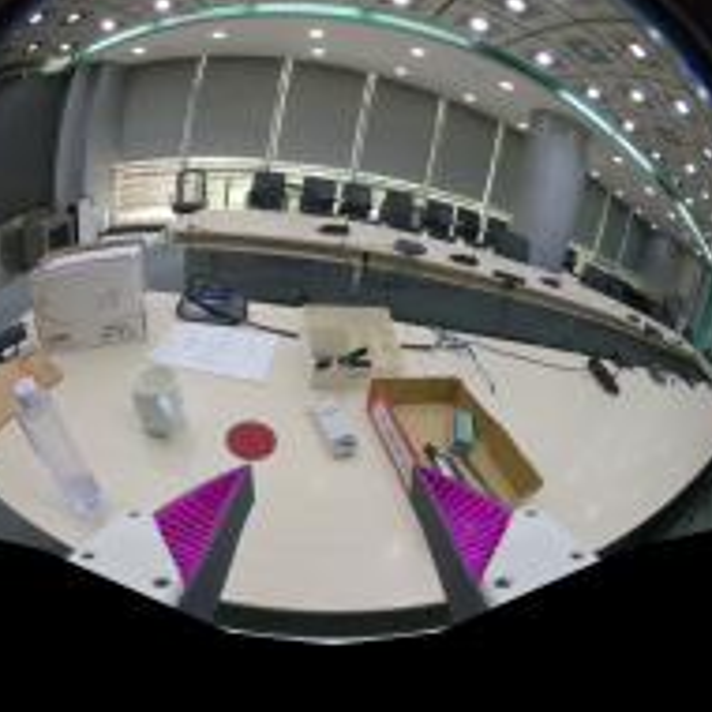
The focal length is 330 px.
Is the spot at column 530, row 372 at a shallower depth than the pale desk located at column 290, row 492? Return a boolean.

false

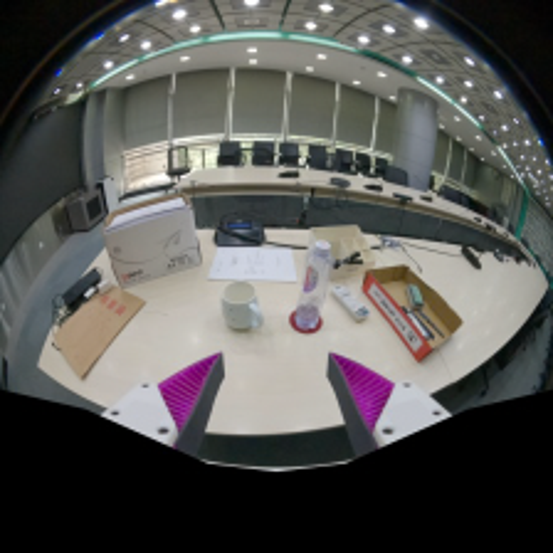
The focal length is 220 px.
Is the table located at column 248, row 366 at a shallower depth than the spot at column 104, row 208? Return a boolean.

true

